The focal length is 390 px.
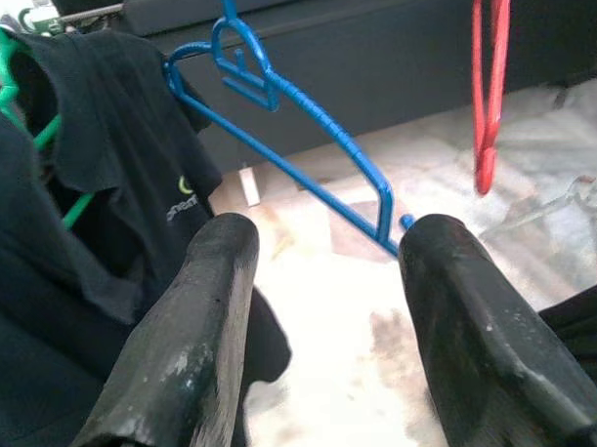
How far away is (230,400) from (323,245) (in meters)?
1.044

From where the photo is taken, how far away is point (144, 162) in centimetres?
31.7

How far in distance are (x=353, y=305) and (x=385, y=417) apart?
0.263 m

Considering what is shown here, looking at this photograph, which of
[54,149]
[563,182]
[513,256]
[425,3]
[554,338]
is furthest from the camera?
[563,182]

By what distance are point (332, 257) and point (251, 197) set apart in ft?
1.148

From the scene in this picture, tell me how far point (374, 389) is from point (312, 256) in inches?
15.29

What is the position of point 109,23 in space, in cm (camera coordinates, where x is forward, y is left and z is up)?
(92.3, 44.5, 47.3)

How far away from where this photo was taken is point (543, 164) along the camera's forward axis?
49.22 inches

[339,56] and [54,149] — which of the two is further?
[339,56]

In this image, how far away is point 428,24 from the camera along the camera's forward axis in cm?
92.0

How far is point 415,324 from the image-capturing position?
0.096 metres

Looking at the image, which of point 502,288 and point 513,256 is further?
point 513,256

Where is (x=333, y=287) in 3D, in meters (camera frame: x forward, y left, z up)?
(1.010, -0.091, -0.165)

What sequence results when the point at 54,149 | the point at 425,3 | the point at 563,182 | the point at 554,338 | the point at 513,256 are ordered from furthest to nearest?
1. the point at 563,182
2. the point at 513,256
3. the point at 425,3
4. the point at 54,149
5. the point at 554,338

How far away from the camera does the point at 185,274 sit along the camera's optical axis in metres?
0.072

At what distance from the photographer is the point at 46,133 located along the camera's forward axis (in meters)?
0.242

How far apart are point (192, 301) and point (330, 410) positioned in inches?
32.99

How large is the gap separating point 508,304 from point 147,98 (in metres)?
0.315

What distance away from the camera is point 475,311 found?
64mm

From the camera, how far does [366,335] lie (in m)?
0.912

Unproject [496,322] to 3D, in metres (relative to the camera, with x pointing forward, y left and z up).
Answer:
(0.062, -0.031, -0.016)

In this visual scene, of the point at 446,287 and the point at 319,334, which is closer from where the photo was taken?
the point at 446,287

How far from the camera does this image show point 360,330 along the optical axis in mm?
922
